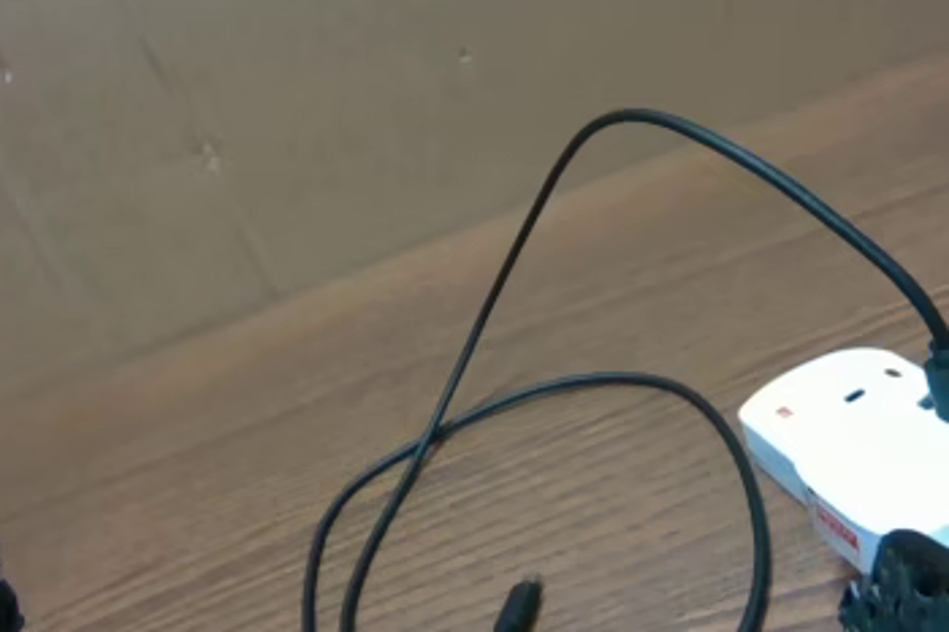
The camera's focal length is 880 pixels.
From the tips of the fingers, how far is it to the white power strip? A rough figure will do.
about 20cm
